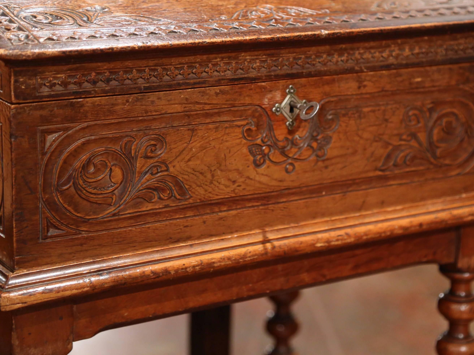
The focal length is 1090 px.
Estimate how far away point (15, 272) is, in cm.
121.4
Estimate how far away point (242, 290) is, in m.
1.37
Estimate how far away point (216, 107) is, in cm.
129.3
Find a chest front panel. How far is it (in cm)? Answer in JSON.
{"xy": [248, 158], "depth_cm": 133.2}
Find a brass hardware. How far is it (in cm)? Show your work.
Position in the image: (295, 108)
Edge pixels: (275, 106), (318, 109)
Span in pixels = √((318 − 275)² + (109 − 106)²) = 43 px
Actual span ≈ 5.4 cm
Depth = focal length × actual span ÷ span in pixels = 1090 × 5.4 ÷ 43 = 136.9 cm
